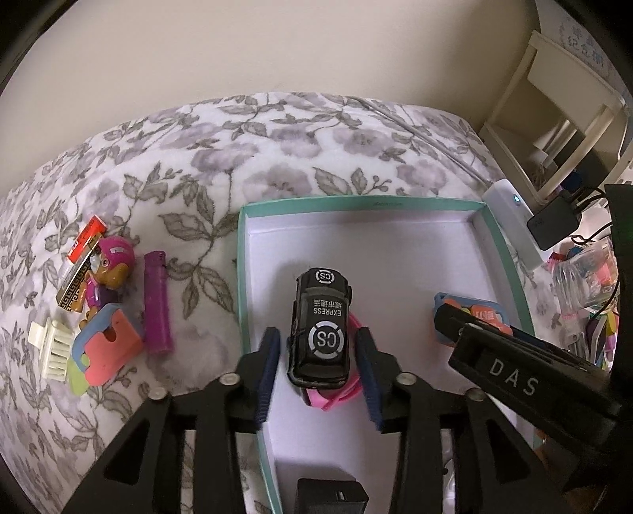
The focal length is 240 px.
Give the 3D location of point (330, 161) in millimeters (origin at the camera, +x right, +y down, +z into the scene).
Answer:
(15, -110, 227)

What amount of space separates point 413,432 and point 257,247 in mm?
158

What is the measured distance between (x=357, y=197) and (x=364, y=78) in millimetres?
280

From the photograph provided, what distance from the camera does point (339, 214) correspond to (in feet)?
0.611

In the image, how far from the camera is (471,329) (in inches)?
3.14

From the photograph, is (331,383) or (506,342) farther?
(331,383)

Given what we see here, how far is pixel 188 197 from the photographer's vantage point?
19.4 cm

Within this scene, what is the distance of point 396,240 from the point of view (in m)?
0.194

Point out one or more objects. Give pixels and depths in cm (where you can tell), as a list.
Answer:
- pink band [336, 395]
- black toy car [321, 330]: 11.6 cm
- purple lighter [157, 301]: 14.9 cm
- teal-rimmed tray [358, 203]: 18.0 cm
- floral blanket [277, 158]: 22.2 cm

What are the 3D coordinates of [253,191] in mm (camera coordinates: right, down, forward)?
(-55, -71, 202)

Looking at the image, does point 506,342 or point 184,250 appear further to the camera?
point 184,250

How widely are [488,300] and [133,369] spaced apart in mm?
304

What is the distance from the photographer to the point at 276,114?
256 millimetres

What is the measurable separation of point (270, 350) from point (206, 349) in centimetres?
7.9

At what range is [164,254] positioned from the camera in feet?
0.550

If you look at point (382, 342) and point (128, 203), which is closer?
point (382, 342)

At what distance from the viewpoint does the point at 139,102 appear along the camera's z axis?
9.34 inches

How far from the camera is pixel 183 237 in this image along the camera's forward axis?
180mm
